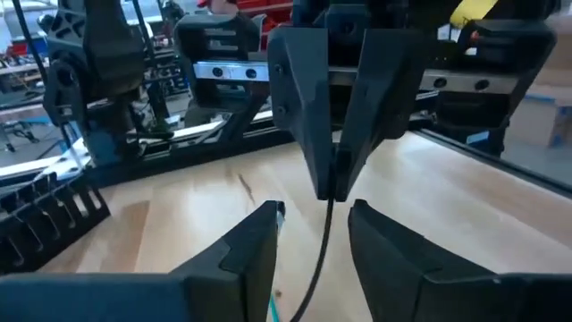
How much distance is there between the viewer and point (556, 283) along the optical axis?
3.4 cm

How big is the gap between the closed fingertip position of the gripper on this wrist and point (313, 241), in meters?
0.107

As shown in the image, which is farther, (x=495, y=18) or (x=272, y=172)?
(x=272, y=172)

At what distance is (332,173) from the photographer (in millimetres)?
107

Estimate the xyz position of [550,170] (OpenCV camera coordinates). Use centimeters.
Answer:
(157.7, 4.1, 172.4)

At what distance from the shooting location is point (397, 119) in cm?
14.9

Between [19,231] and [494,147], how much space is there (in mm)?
615

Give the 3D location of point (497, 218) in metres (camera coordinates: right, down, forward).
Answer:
(0.150, 0.039, 0.205)

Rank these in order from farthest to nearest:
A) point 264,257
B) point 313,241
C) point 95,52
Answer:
point 95,52 → point 313,241 → point 264,257

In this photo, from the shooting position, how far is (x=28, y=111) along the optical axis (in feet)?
4.955

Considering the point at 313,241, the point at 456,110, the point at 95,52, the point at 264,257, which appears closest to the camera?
the point at 264,257

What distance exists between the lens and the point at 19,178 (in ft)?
1.157

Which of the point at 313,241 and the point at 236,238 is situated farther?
the point at 313,241

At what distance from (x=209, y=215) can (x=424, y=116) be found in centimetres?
32.5

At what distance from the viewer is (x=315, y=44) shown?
0.131m

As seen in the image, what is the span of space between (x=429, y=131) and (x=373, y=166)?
121 millimetres

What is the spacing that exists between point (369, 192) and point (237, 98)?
14.2 cm

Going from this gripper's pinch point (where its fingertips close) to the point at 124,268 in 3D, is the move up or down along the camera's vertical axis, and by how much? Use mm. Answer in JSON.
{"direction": "down", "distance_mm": 57}

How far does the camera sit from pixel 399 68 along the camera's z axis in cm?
12.6

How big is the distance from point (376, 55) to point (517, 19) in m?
0.082

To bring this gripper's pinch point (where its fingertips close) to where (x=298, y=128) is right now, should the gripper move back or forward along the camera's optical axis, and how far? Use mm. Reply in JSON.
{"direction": "forward", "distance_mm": 41}

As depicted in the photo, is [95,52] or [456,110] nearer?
[456,110]

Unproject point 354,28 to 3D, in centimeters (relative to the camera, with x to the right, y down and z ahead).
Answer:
(3.3, -6.7, 14.2)

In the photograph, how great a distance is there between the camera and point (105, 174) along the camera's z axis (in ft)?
1.093

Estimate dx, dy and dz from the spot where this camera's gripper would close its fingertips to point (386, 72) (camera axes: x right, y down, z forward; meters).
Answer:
(0.032, -0.058, 0.015)

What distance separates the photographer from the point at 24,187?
0.820 ft

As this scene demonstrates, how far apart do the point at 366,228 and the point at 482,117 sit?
5.09 inches
